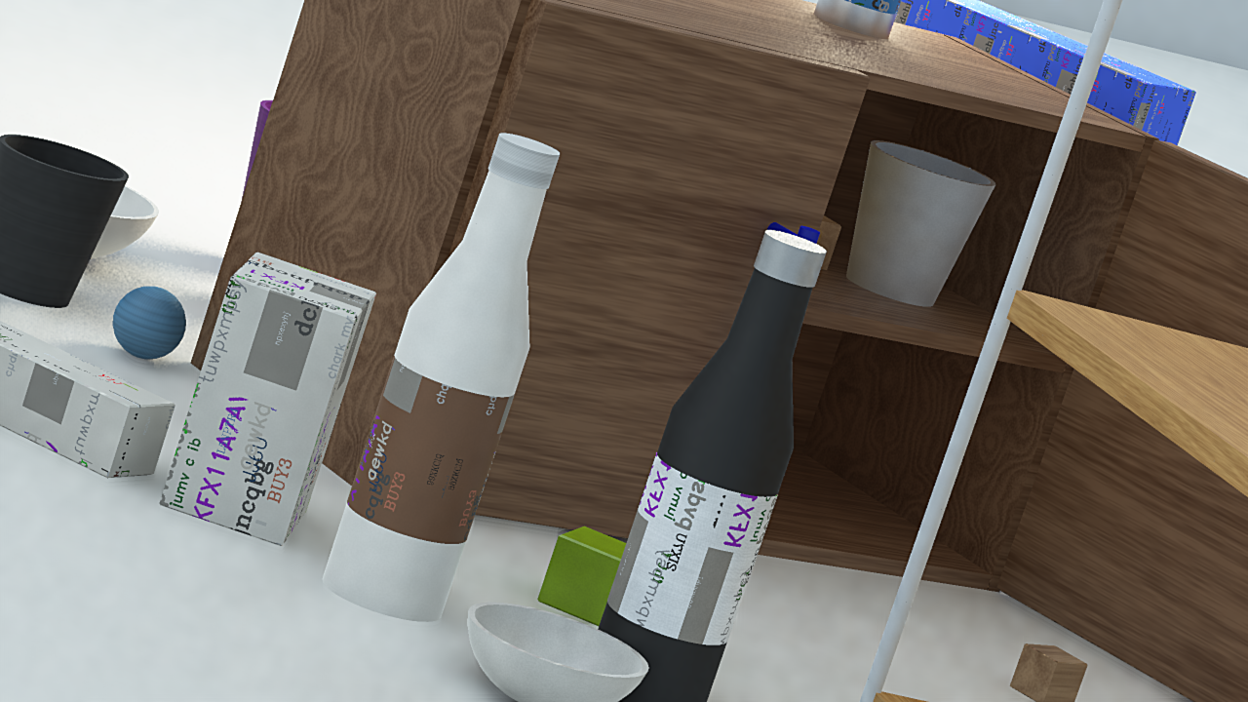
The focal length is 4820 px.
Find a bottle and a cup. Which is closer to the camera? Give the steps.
Bottle: at (714, 486), depth ≈ 223.5 cm
Cup: at (913, 221), depth ≈ 269.8 cm
Comparison: 223.5 < 269.8
Closer: bottle
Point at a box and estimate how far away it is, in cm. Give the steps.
Pixel: (267, 398)
Edge pixels: (225, 527), (308, 269)
Size in pixels = √((308 − 225)² + (527 − 269)²) = 271 px
Real size ≈ 13.6 cm
Distance = focal length × real size ÷ size in pixels = 4820 × 13.6 ÷ 271 = 241.9 cm
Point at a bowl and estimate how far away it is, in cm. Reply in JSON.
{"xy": [551, 655], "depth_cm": 225.8}
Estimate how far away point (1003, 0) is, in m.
5.72
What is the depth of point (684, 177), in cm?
251.3
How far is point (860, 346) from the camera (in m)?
2.87
